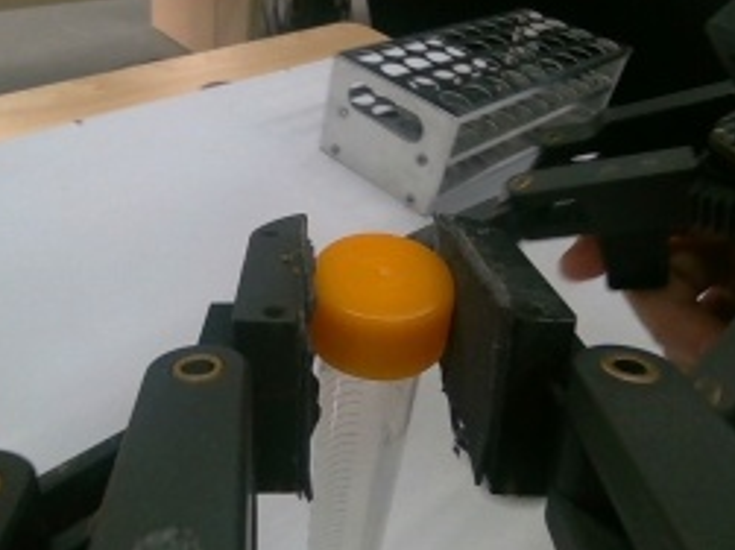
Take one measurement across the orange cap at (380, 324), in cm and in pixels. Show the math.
True size ≈ 2.0 cm
Edge pixels: (377, 379), (387, 236)
Apparent size = √((387 - 377)² + (379 - 236)²) = 143 px
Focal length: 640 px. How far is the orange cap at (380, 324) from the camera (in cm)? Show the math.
Depth = focal length · true size / apparent size = 640 · 2.0 / 143 = 9.0 cm
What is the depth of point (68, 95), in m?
0.522
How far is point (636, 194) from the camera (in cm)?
17.3
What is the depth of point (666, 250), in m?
0.183
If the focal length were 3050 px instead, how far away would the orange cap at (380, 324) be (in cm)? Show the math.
Depth = focal length · true size / apparent size = 3050 · 2.0 / 143 = 42.7 cm
